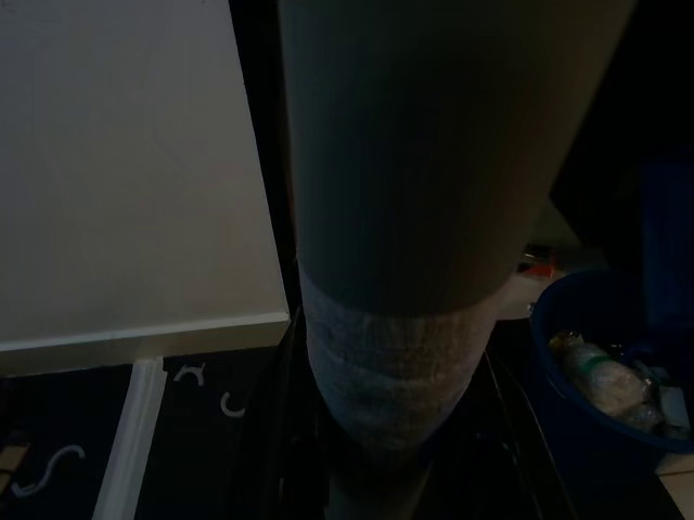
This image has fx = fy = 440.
**I want to know how far the spot at x=244, y=122 is from the camera.**
Roughly 580 millimeters

**depth from camera for the spot at x=105, y=313**
Roughly 812 millimeters

**The spot at x=217, y=37 closer than the spot at x=538, y=70? (yes/no)**
No

**I'd like the distance from the camera to the spot at x=169, y=224.**
Roughly 684 millimeters

**What is the depth value of the spot at x=382, y=198?**
Roughly 50 millimeters

**What depth would a depth sensor at the camera report for the spot at x=405, y=108?**
Roughly 44 millimeters

